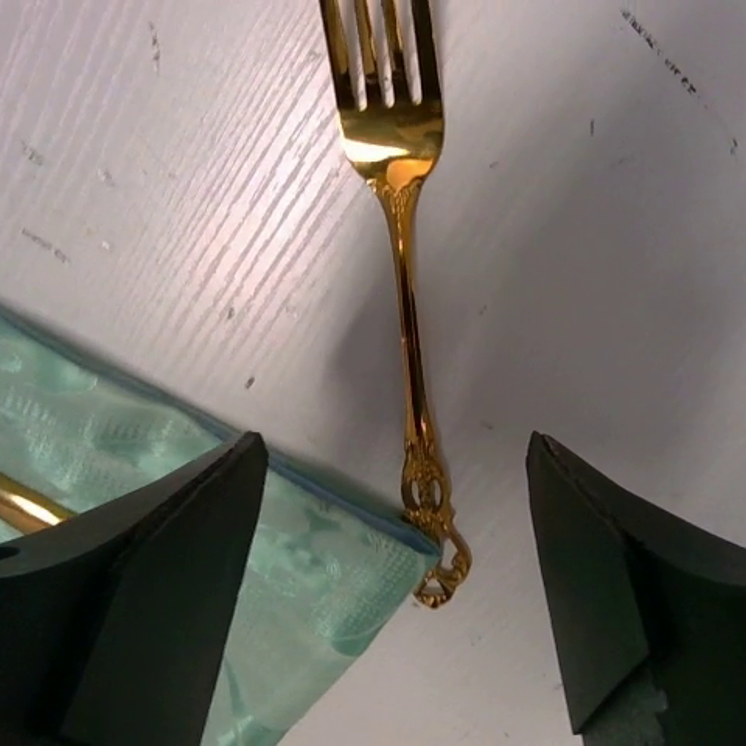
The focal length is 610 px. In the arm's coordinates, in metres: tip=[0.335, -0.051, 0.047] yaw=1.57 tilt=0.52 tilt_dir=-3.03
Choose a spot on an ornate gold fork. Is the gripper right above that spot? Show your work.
Ornate gold fork: pixel (392, 140)
Spot straight below the gripper: (408, 395)
Offset right in the image ~ -0.004 m
Offset up in the image ~ 0.071 m
Image right, in the arm's axes = (cos(yaw), sin(yaw)) = (cos(1.57), sin(1.57)) = (0.001, 1.000)
Image up, in the arm's axes = (-sin(yaw), cos(yaw)) = (-1.000, 0.001)
Move = offset right * image right + offset up * image up = -0.004 * (0.001, 1.000) + 0.071 * (-1.000, 0.001) = (-0.071, -0.004) m
Goal = tip + move = (0.335, -0.051) + (-0.071, -0.004) = (0.264, -0.055) m
Distance to move = sqrt((-0.071)**2 + (-0.004)**2) = 0.071 m
Lined up (within 0.02 m)? 0.071 >= 0.02, so no
